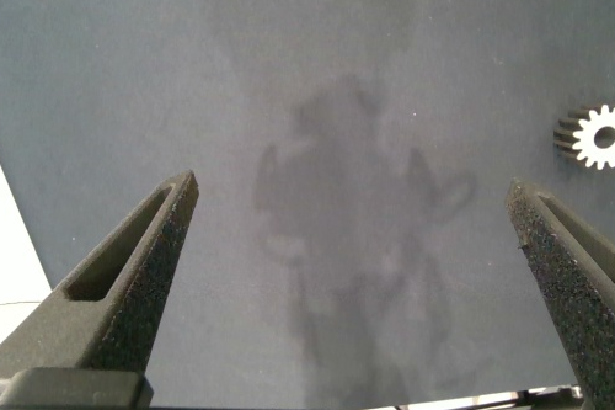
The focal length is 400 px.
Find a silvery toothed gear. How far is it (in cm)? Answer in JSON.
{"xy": [595, 133], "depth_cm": 27.3}
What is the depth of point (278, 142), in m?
0.298
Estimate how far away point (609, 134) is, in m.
0.268
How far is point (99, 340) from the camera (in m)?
0.069
